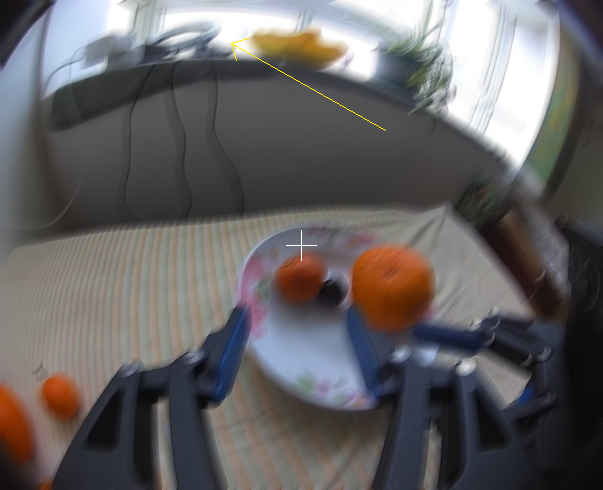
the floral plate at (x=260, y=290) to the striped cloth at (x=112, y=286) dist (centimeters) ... 15
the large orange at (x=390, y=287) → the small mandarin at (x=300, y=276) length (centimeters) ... 7
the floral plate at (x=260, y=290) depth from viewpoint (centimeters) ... 18
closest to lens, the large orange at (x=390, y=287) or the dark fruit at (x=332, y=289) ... large orange
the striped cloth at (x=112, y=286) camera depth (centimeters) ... 17
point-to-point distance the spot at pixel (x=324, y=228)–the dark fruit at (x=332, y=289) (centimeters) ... 7
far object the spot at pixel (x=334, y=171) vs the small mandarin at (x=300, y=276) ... spot at pixel (x=334, y=171)
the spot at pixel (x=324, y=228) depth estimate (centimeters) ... 24
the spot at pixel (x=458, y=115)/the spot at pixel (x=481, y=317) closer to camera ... spot at pixel (x=481, y=317)
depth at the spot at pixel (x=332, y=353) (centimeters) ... 17
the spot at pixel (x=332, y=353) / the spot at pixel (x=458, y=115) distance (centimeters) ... 201
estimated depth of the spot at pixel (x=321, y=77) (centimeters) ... 31
